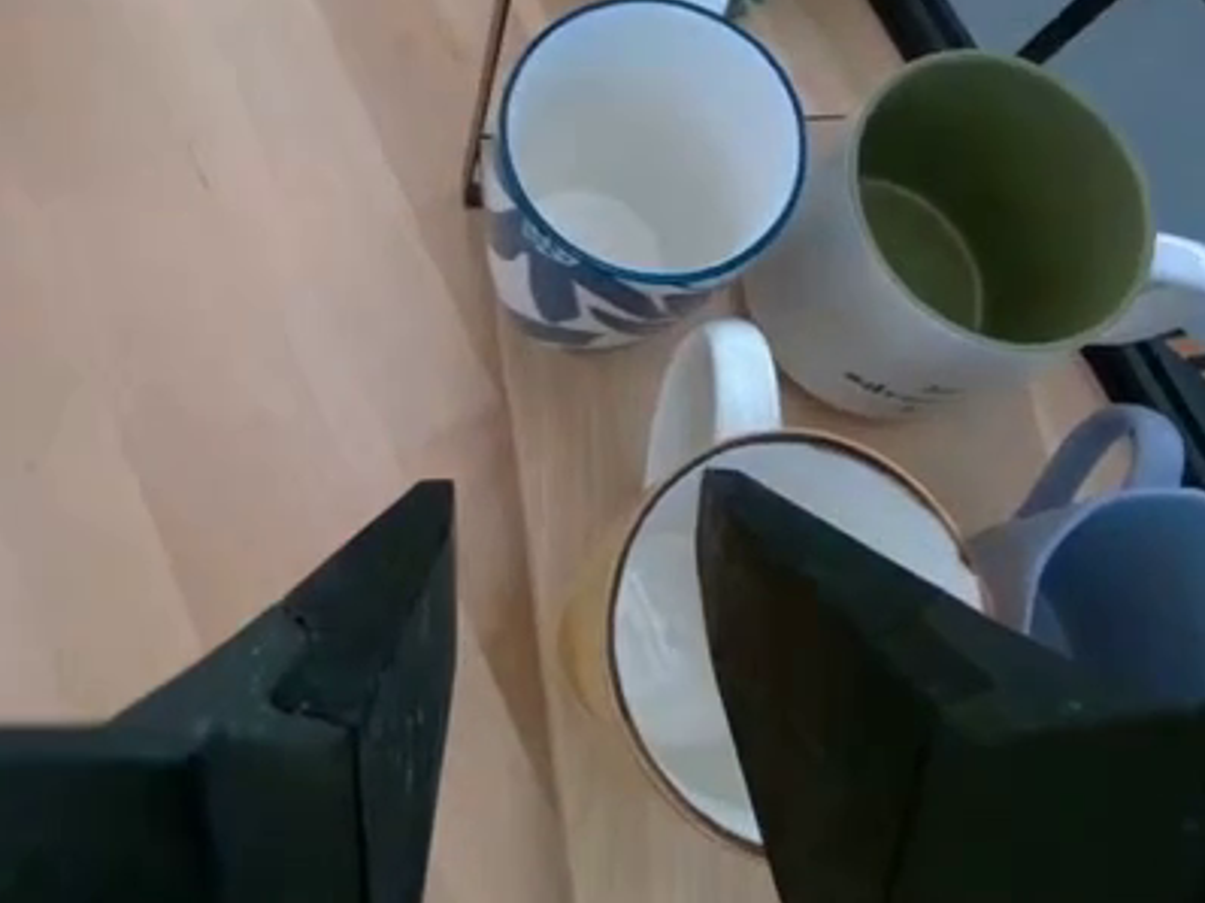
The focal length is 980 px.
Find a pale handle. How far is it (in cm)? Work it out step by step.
Position in the image: (1182, 292)
Endpoints: (1147, 337), (1203, 244)
Apparent span = √((1203 - 1147)² + (337 - 244)²) = 109 px
Actual span ≈ 3.7 cm
Depth = focal length × actual span / apparent span = 980 × 3.7 / 109 = 33.3 cm
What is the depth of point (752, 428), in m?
0.247
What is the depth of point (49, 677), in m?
0.356
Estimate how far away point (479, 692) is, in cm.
36.8
